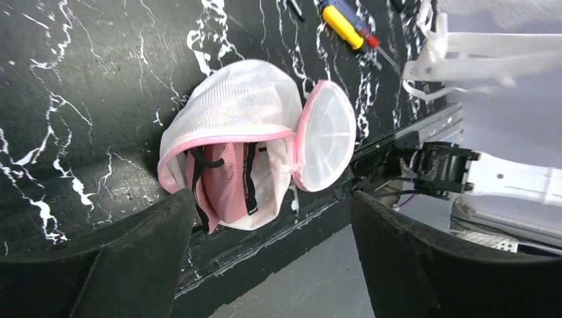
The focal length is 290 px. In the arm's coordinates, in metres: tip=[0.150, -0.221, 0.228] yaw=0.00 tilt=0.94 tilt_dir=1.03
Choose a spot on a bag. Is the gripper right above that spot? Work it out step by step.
Bag: pixel (244, 140)
Going straight down, the gripper lands at: (191, 169)
Gap right in the picture ≈ 0.037 m
Gap up in the picture ≈ 0.025 m
Picture right, in the arm's axes = (cos(yaw), sin(yaw)) = (cos(0.00), sin(0.00)) = (1.000, 0.000)
Picture up, in the arm's axes = (-sin(yaw), cos(yaw)) = (0.000, 1.000)
Move = gap right × picture right + gap up × picture up = 0.037 × (1.000, 0.000) + 0.025 × (0.000, 1.000) = (0.037, 0.025) m
Goal = tip + move = (0.150, -0.221) + (0.037, 0.025) = (0.187, -0.196) m
Distance to move = √(0.037² + 0.025²) = 0.045 m
Lined up (within 0.02 m)? 0.045 ≥ 0.02, so no
